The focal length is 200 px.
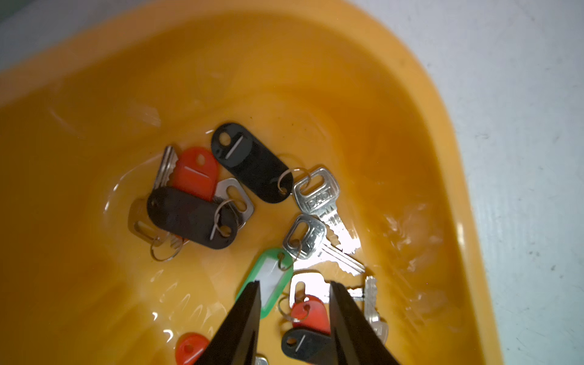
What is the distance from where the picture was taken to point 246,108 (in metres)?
0.103

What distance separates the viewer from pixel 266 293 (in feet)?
0.399

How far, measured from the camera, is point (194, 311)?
127 mm

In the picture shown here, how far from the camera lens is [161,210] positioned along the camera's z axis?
10.6 cm

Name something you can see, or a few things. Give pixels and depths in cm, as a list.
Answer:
- green tag [271,281]: 12.0 cm
- red tag [311,313]: 12.5 cm

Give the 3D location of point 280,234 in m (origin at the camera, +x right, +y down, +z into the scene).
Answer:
(-0.007, 0.030, 0.118)

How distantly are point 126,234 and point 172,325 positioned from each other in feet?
0.204

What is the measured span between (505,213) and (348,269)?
3.90 inches

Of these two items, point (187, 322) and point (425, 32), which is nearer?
point (425, 32)

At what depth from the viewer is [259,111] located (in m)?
0.103

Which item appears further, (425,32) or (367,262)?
(367,262)

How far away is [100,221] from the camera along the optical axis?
110 millimetres

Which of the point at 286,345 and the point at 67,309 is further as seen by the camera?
the point at 286,345

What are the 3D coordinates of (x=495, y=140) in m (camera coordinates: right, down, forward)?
(0.112, -0.020, 0.112)

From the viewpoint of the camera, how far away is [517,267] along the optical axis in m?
0.129

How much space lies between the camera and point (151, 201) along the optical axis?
4.18 inches

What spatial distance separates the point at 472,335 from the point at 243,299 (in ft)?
0.253

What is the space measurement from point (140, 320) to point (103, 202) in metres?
0.067
